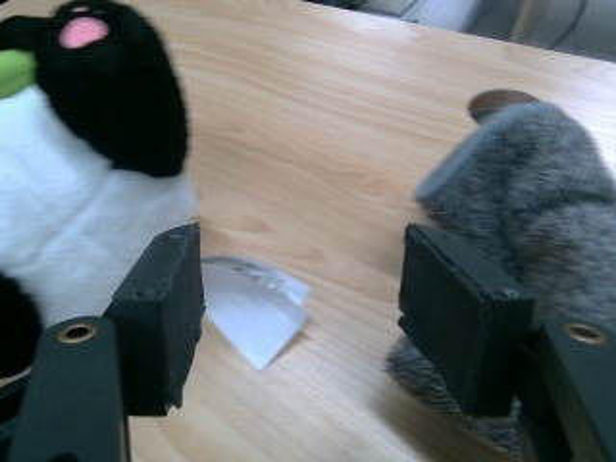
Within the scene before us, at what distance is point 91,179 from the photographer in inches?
5.96

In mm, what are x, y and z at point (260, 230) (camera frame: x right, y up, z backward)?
(-27, 1, -236)

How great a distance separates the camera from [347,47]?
1.152ft

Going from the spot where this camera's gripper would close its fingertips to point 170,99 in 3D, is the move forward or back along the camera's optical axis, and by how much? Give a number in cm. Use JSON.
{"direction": "forward", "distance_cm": 4.7}

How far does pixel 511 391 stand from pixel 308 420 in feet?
0.380

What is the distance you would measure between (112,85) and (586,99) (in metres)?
0.297

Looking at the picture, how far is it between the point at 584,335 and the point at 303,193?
0.192m

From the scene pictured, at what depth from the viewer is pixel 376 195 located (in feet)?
0.818

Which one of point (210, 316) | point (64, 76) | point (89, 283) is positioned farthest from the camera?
point (210, 316)

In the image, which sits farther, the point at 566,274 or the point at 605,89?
the point at 605,89

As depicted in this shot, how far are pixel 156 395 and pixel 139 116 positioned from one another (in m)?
0.116

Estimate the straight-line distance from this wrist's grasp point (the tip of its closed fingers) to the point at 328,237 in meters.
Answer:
0.120

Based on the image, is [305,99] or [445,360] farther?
[305,99]

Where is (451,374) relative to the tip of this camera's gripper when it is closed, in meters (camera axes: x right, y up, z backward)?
(0.030, -0.019, 0.029)

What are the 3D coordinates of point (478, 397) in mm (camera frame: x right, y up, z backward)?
(30, -29, -77)

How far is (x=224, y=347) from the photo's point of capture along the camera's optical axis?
194 mm

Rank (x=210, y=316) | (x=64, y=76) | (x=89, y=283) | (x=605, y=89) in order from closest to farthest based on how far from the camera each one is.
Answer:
(x=64, y=76), (x=89, y=283), (x=210, y=316), (x=605, y=89)

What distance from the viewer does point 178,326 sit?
0.077 metres

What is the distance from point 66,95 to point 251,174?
0.441 ft

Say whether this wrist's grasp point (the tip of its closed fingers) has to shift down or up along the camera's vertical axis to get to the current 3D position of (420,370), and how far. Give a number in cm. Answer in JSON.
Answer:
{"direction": "down", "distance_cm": 4.2}

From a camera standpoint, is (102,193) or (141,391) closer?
(141,391)

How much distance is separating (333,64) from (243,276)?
20.4 centimetres

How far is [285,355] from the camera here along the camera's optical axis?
192 millimetres

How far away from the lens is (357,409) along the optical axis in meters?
0.177

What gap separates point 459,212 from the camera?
0.180 meters

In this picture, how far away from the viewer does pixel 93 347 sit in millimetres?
61

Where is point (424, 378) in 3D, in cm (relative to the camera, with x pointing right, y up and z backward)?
(4.1, -5.3, -15.3)
